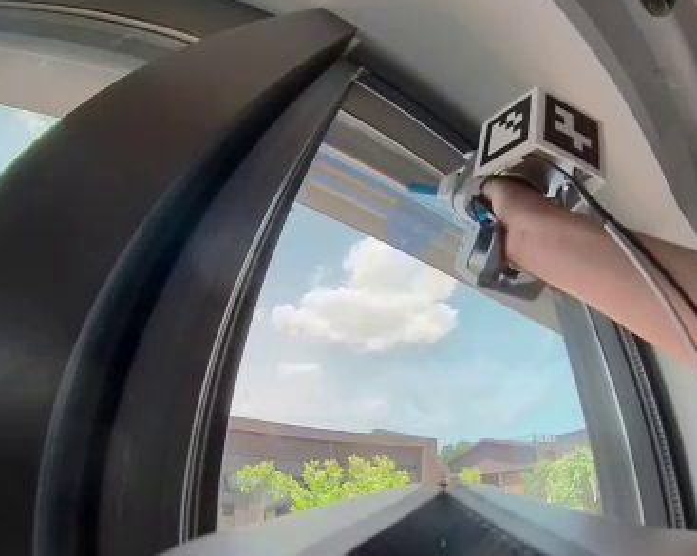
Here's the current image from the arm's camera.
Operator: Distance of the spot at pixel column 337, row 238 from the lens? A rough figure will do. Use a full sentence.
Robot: The spot at pixel column 337, row 238 is at a depth of 47cm.
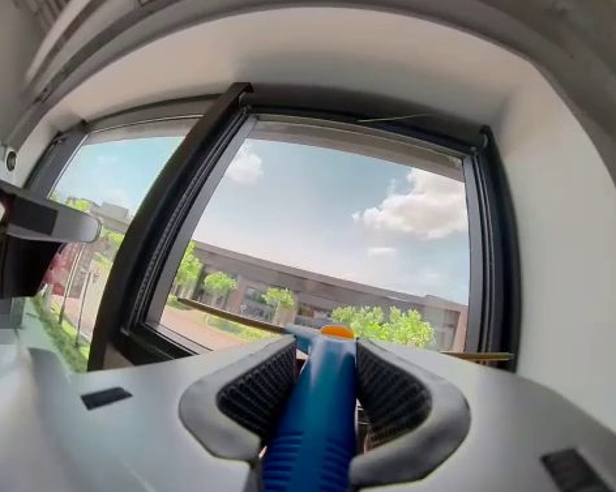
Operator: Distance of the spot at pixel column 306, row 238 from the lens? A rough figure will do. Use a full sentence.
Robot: The spot at pixel column 306, row 238 is at a depth of 57cm.
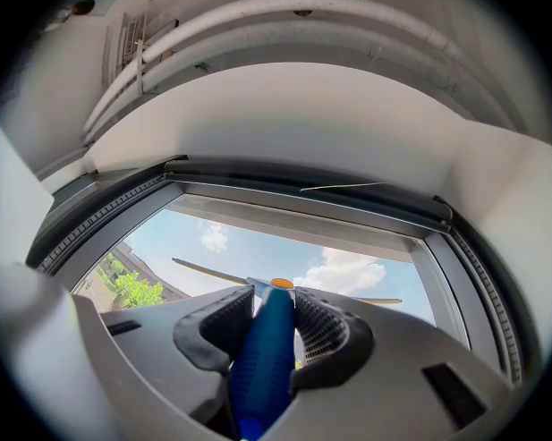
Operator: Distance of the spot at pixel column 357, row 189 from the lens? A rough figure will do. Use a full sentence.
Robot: The spot at pixel column 357, row 189 is at a depth of 24cm.
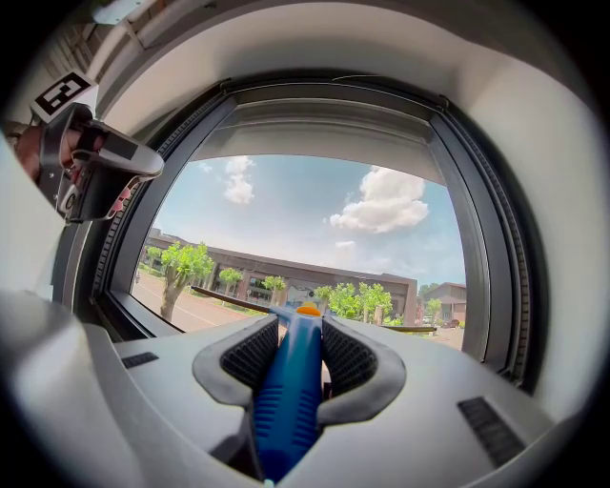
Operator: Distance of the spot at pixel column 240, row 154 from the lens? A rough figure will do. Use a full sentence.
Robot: The spot at pixel column 240, row 154 is at a depth of 45cm.
